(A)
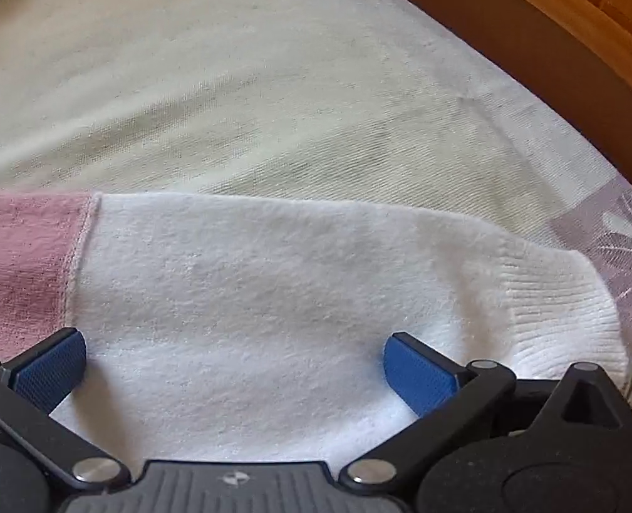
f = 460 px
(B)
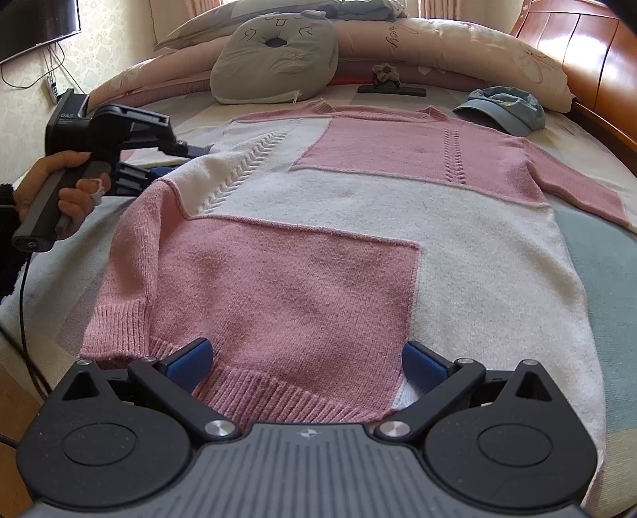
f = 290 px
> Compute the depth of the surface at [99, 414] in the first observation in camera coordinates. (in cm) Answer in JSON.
{"estimate_cm": 12}
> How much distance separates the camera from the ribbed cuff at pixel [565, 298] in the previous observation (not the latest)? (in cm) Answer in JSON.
{"estimate_cm": 17}
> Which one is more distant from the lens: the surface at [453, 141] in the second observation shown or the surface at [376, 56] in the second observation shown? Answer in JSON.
{"estimate": "surface at [376, 56] in the second observation shown"}
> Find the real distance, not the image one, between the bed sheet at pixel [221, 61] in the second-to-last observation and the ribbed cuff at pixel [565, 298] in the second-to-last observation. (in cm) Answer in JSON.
{"estimate_cm": 20}
